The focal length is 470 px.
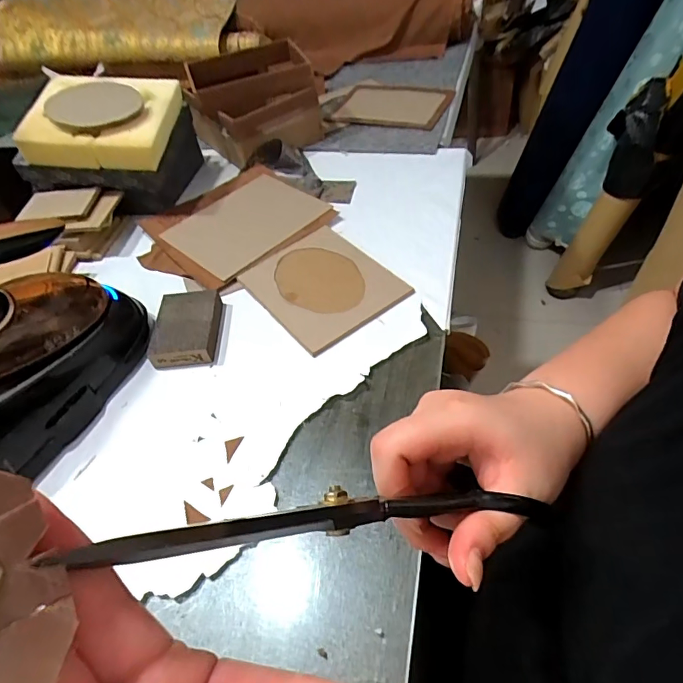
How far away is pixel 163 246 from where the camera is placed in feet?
2.195

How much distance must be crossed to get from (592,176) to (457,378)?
0.988 m

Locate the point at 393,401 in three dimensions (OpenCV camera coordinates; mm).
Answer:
(51, 59, 468)

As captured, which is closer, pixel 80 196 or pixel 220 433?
pixel 220 433

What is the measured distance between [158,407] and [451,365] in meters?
0.523

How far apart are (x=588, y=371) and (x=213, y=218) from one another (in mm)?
576

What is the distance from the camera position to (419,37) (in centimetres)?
101.0

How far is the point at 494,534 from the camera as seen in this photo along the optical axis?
0.724 ft

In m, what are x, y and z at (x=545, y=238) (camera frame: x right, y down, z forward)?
(0.707, -0.359, 1.635)

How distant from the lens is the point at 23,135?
2.183 feet

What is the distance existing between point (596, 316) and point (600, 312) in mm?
21

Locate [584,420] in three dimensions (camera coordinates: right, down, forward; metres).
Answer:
(0.150, 0.049, 0.290)

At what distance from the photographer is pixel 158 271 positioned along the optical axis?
64.9 centimetres

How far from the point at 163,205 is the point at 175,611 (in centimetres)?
59.5

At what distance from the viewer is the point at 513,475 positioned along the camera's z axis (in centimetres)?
24.1

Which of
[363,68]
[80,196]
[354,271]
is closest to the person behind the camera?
[354,271]

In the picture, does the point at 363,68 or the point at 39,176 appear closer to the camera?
the point at 39,176

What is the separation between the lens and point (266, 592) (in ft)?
1.219

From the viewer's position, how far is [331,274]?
60.2 cm

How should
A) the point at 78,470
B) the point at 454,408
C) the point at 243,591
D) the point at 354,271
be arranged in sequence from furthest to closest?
1. the point at 354,271
2. the point at 78,470
3. the point at 243,591
4. the point at 454,408

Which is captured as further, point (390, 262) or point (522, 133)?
point (522, 133)

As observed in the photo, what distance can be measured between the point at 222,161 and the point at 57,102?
0.862ft

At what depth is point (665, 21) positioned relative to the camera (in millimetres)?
1080
